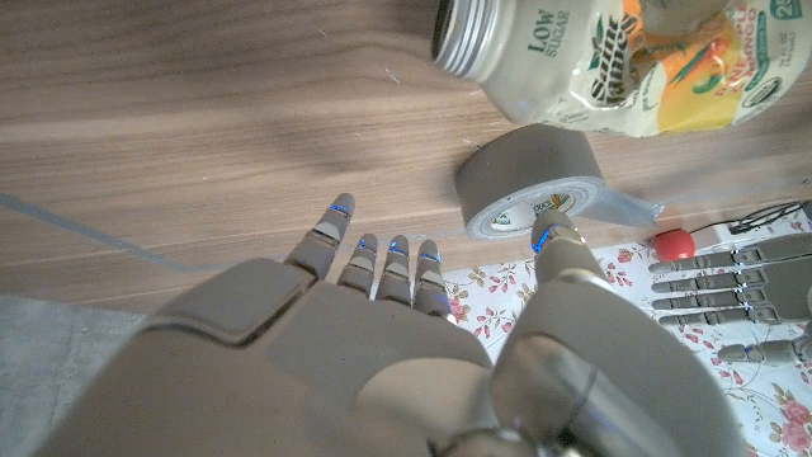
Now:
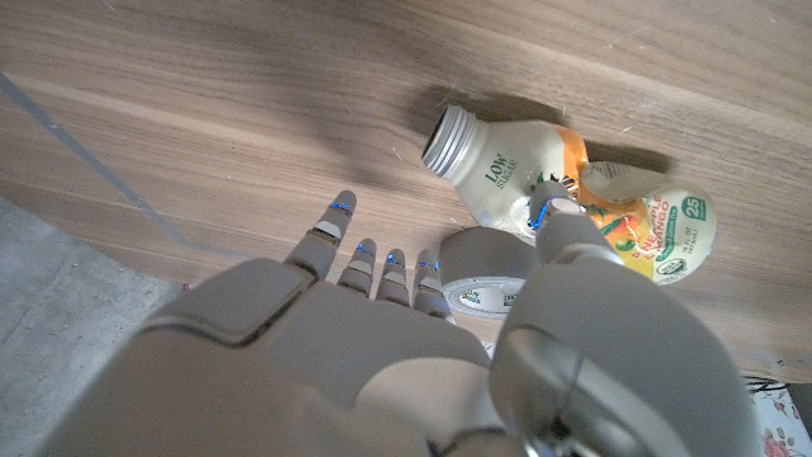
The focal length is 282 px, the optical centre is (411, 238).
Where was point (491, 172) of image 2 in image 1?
[535, 39]
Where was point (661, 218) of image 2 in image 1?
[749, 33]
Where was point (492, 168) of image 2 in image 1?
[536, 33]
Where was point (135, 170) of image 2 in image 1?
[97, 209]
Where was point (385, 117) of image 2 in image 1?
[368, 26]
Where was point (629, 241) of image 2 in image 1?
[714, 76]
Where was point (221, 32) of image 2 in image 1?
out of view
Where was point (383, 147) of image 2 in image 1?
[374, 73]
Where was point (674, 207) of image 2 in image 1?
[762, 13]
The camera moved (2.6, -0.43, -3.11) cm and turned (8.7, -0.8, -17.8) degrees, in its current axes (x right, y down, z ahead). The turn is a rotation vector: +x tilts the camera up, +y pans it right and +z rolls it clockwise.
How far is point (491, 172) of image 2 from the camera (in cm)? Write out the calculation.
Same point in image 1: (535, 39)
Lens distortion: small, but non-square pixels can throw off triangulation
Estimated depth: about 15.8 cm
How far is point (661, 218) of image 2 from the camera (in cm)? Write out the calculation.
Same point in image 1: (749, 33)
Lens distortion: small, but non-square pixels can throw off triangulation
Estimated depth: about 17.5 cm
